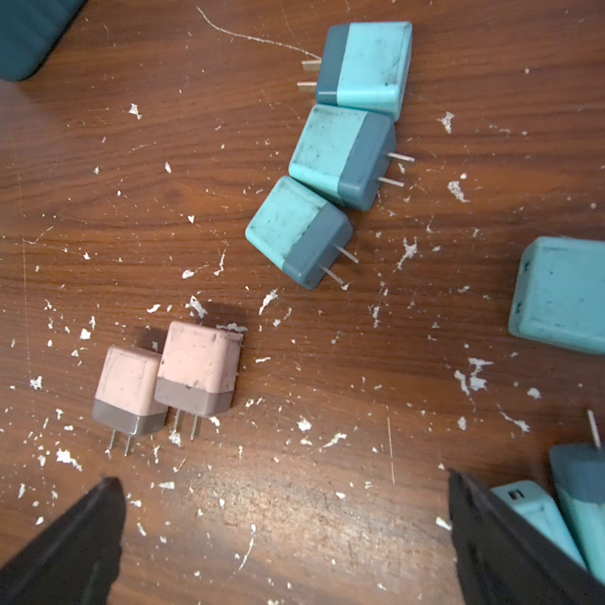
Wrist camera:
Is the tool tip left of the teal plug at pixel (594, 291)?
yes
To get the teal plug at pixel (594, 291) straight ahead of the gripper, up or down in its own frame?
For pointing at the teal plug at pixel (594, 291), the required vertical shift in the gripper's own frame is up.
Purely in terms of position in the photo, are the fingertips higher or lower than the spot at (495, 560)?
The fingertips are higher in the photo.
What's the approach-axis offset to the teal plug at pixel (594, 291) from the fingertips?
The teal plug at pixel (594, 291) is 6.2 cm ahead.
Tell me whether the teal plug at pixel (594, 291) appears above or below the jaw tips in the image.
The teal plug at pixel (594, 291) appears above the jaw tips in the image.
